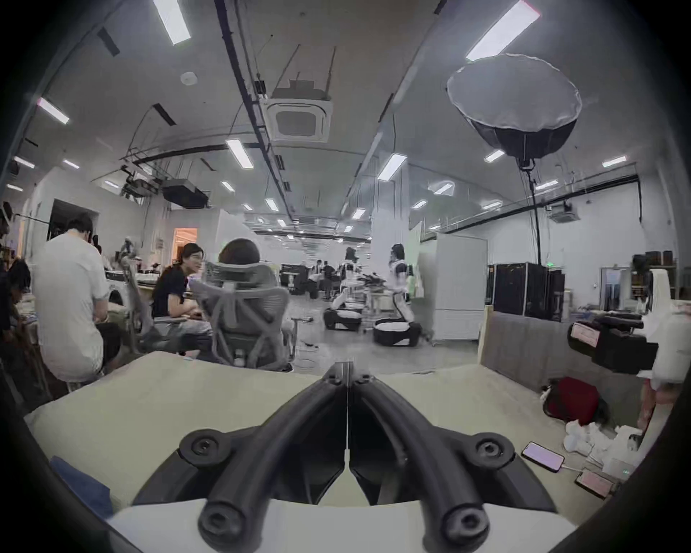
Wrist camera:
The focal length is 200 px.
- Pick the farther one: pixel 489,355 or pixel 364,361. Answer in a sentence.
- Pixel 364,361 is more distant.
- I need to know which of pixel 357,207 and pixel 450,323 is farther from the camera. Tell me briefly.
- Pixel 357,207, by depth.
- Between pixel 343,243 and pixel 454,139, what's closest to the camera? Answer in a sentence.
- Pretty sure it's pixel 454,139.
